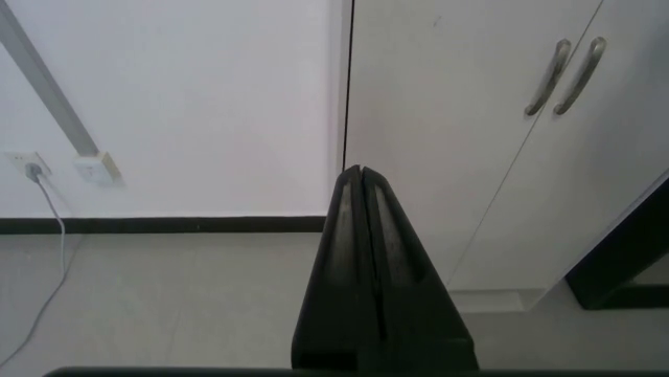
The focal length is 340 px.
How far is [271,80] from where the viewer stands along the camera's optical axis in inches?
25.17

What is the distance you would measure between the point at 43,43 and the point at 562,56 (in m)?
0.775

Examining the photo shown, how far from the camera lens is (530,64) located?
0.360m

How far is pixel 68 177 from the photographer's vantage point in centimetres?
78.8

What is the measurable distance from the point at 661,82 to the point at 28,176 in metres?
1.123

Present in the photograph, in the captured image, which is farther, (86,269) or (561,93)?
(86,269)

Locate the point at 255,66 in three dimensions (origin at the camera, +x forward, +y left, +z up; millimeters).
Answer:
(621, 137, 232)

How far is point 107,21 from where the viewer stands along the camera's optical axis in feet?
1.839

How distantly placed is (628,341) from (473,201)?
2.229ft

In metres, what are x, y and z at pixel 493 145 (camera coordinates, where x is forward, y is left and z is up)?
(0.438, -0.211, 0.063)

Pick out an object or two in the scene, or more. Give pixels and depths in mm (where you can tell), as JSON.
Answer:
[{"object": "cable", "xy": [63, 246]}, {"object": "socket", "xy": [29, 165], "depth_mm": 756}, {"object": "white cabinet", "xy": [459, 136], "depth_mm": 424}, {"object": "black baseboard", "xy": [157, 224], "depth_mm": 904}]

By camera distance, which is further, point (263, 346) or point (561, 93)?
point (263, 346)

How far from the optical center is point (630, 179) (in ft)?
1.675

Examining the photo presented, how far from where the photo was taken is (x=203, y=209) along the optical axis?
0.885m

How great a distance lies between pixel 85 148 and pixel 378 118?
0.657 metres

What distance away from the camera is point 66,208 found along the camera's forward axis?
0.861 m

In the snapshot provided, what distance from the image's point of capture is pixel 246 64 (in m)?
0.618

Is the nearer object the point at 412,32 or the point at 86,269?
the point at 412,32
